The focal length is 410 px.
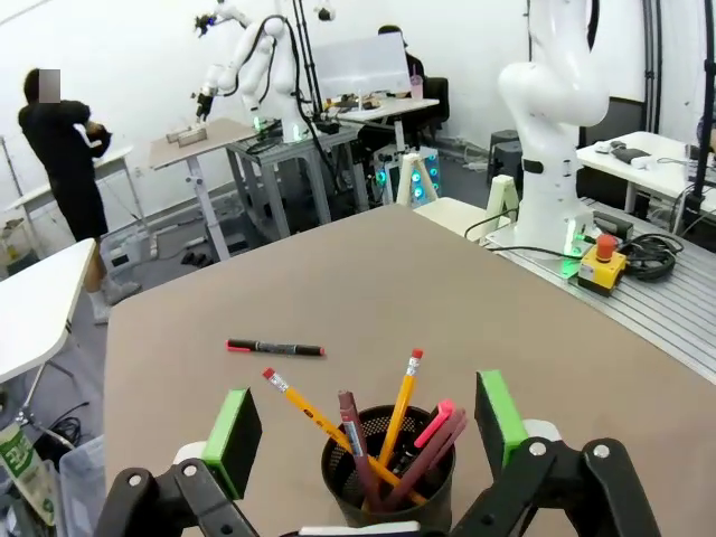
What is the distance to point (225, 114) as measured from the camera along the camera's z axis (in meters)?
3.476

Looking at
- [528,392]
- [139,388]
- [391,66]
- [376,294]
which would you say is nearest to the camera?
[528,392]

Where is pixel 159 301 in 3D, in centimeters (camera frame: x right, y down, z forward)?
(-34.7, 4.4, 63.0)

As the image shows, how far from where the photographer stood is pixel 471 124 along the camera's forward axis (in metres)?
3.410

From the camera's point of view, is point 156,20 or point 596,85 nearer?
point 596,85

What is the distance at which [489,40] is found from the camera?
2733mm

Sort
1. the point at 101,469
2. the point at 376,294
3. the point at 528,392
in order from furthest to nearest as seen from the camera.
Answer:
1. the point at 101,469
2. the point at 376,294
3. the point at 528,392

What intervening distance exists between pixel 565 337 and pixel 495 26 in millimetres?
3049

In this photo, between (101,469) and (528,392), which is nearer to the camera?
(528,392)

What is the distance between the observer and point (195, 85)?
3.175m

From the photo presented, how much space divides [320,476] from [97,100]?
12.187ft

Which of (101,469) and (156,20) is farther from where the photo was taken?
(156,20)

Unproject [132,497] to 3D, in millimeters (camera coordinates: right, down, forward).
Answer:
(-62, 59, 85)

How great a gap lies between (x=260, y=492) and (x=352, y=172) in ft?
8.176

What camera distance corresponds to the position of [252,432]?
0.447 feet

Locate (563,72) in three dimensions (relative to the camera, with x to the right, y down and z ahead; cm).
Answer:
(34.0, -34.7, 57.4)

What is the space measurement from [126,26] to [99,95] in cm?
65.3

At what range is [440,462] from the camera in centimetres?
23.7

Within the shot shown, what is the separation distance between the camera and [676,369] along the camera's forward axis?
34.8 centimetres

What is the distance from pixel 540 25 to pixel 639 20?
1.805 meters

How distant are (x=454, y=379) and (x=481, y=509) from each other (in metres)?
0.343

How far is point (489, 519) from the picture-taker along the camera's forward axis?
75mm

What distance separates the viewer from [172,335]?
0.543m
